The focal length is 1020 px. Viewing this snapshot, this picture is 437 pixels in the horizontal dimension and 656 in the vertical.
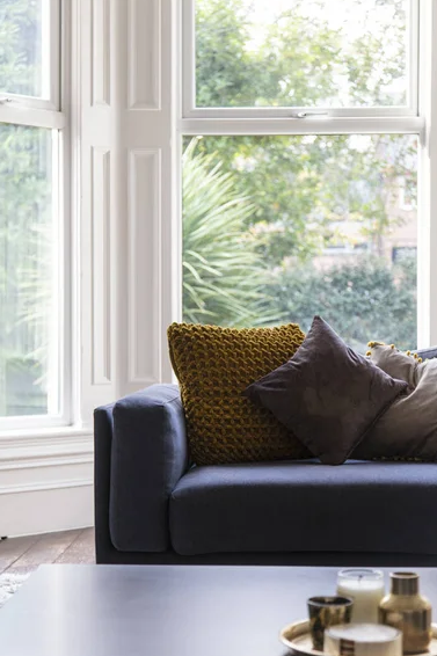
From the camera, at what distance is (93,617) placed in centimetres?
166

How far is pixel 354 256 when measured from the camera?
16.5 ft

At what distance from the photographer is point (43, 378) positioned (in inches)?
183

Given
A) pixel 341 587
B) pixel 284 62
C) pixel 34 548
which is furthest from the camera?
pixel 284 62

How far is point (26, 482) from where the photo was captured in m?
4.46

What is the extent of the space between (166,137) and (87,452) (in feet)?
5.00

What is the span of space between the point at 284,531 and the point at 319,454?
42 centimetres

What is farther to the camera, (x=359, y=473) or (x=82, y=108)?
(x=82, y=108)

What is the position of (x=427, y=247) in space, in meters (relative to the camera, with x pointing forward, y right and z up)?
(4.89, 1.00, 0.39)

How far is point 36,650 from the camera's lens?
1.50 metres

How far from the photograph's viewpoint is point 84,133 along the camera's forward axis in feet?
15.3

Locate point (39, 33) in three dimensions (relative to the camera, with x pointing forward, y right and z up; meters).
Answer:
(4.63, -0.81, 1.34)

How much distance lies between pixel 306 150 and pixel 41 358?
1.64 m

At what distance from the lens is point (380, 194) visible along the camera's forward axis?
16.5ft

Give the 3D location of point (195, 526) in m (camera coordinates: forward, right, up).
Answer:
(2.69, -0.06, -0.53)

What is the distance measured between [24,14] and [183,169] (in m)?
1.03

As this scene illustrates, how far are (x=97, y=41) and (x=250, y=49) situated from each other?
766mm

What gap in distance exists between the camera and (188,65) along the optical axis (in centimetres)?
493

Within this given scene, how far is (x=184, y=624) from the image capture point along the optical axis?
1611 millimetres

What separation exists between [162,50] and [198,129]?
0.41 meters

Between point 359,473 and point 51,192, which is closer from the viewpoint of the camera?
point 359,473

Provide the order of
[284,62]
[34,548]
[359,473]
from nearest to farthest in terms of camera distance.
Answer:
[359,473]
[34,548]
[284,62]

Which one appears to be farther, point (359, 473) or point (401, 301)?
point (401, 301)
